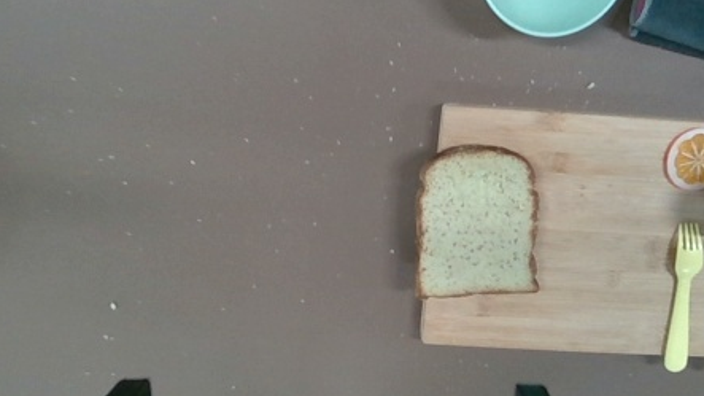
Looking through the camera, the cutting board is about 57cm away.
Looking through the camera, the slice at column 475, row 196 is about 54cm away.
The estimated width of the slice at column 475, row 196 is 11cm.
